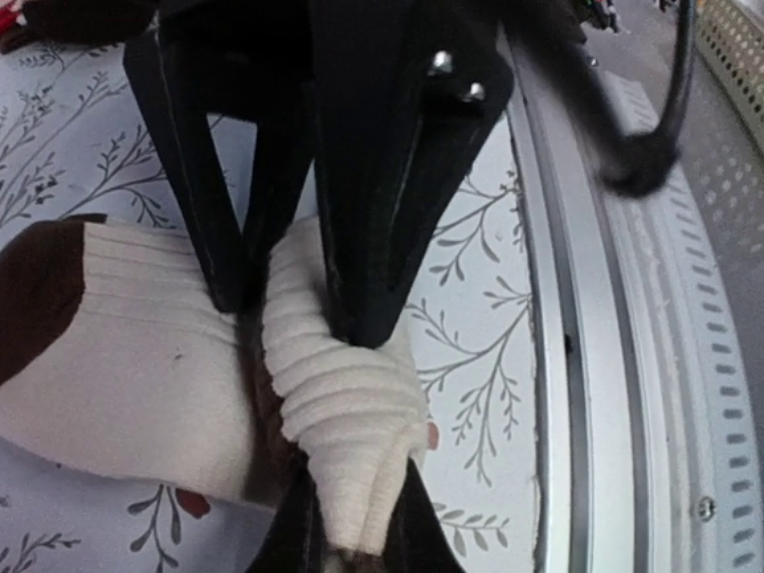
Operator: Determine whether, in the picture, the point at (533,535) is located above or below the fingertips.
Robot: Below
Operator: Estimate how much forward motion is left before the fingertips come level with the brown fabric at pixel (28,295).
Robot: Around 2.7 cm
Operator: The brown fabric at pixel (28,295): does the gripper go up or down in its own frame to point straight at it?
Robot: Up
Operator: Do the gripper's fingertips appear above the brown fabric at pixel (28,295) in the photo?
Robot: No
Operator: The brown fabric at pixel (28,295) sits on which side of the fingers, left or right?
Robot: Left
